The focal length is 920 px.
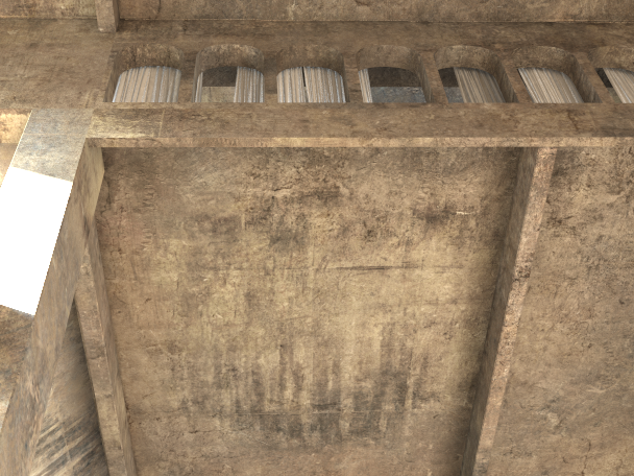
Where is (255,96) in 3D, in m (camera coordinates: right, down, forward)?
(-0.67, -1.53, 10.18)

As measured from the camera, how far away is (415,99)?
46.3ft

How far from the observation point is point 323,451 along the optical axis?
40.5 ft

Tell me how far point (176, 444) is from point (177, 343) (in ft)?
5.96

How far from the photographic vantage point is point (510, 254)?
10.1 m

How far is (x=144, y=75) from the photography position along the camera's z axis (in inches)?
415

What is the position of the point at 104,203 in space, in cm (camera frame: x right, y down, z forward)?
(-226, -37, 986)

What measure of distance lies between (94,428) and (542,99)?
690 centimetres

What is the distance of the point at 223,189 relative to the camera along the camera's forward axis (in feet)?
32.3

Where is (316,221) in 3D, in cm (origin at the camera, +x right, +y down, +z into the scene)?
(0, -17, 1013)

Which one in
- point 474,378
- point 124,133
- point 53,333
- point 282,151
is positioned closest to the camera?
point 53,333

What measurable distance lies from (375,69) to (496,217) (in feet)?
8.19

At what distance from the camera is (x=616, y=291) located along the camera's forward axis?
35.8ft

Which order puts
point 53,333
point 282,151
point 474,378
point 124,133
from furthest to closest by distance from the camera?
point 474,378, point 282,151, point 124,133, point 53,333

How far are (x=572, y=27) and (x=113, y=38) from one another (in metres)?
5.39

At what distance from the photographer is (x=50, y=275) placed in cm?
715

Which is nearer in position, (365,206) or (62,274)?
(62,274)

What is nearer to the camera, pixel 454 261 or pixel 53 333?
pixel 53 333

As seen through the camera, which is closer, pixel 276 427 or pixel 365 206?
pixel 365 206

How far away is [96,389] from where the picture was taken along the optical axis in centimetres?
1073

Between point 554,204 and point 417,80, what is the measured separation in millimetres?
2435

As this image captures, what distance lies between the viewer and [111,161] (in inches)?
377

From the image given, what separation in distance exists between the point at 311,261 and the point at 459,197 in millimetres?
1811
